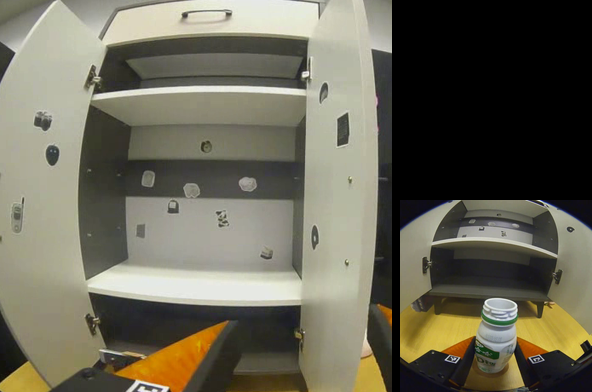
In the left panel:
The z-distance from the camera to the cabinet shelves at (199, 286) is 59.5 centimetres.
The distance between the lens and the surface at (391, 301) is 80.4 centimetres.
Between the surface at (156, 31) and the surface at (253, 159), the one that comes first in depth is the surface at (156, 31).
The surface at (294, 49) is at a depth of 50.5 centimetres.
A string stretched from the surface at (327, 233) to the cabinet shelves at (199, 286) would measure 37.0 centimetres.
